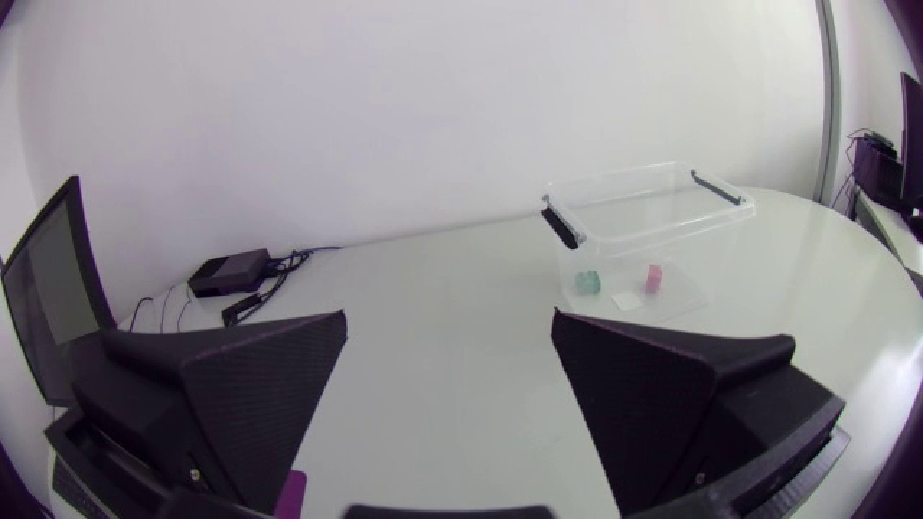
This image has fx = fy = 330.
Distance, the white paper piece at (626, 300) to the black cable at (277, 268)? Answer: 29.4 inches.
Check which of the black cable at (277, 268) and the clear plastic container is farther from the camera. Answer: The black cable.
